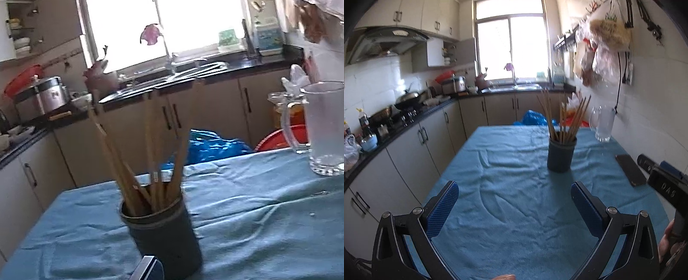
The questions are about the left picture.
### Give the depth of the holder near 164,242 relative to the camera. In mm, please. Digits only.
324

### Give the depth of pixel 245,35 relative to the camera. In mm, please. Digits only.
1861

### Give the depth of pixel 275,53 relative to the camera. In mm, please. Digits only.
1743

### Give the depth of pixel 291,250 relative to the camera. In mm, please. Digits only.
328

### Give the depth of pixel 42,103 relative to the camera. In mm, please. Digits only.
1663

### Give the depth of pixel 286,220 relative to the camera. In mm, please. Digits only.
384

